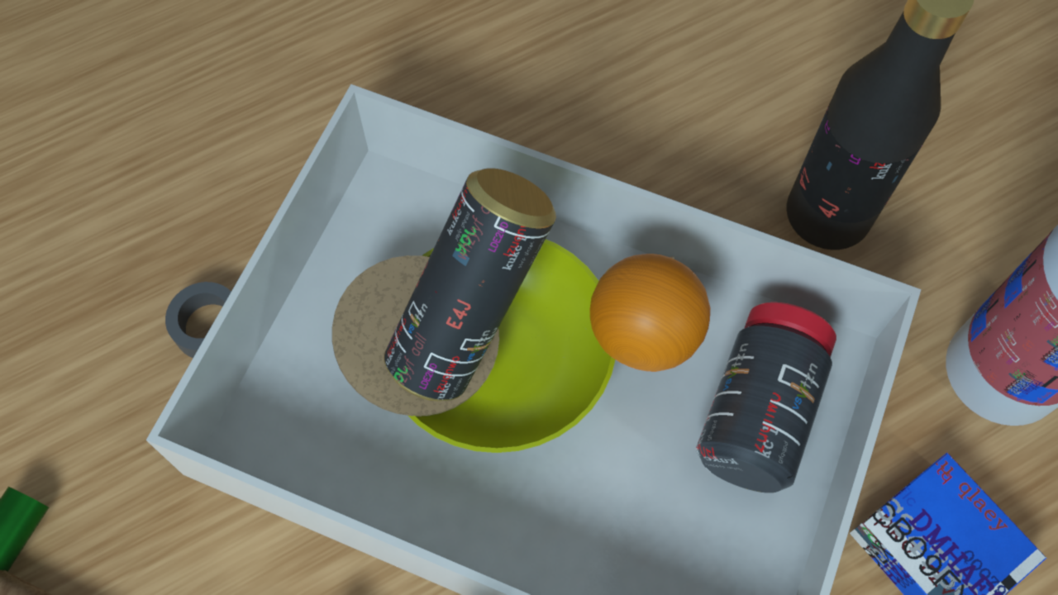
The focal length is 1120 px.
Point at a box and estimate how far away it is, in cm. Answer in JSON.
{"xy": [947, 537], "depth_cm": 65.4}
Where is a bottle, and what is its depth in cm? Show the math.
Location: (874, 127)
Endpoints: (834, 93), (925, 138)
Apparent span = √((925 - 834)² + (138 - 93)²) = 102 px
Physical span ≈ 5.7 cm
Depth = focal length · physical span / apparent span = 1120 · 5.7 / 102 = 62.6 cm
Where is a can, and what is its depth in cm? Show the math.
Location: (469, 283)
Endpoints: (413, 394), (522, 177)
Apparent span = √((522 - 413)² + (394 - 177)²) = 243 px
Physical span ≈ 14.0 cm
Depth = focal length · physical span / apparent span = 1120 · 14.0 / 243 = 64.5 cm
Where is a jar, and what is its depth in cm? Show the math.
Location: (768, 398)
Endpoints: (738, 485), (797, 306)
Apparent span = √((797 - 738)² + (485 - 306)²) = 188 px
Physical span ≈ 11.4 cm
Depth = focal length · physical span / apparent span = 1120 · 11.4 / 188 = 67.9 cm
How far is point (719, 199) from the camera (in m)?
0.78
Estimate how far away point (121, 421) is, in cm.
71.1
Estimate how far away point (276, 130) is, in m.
0.80
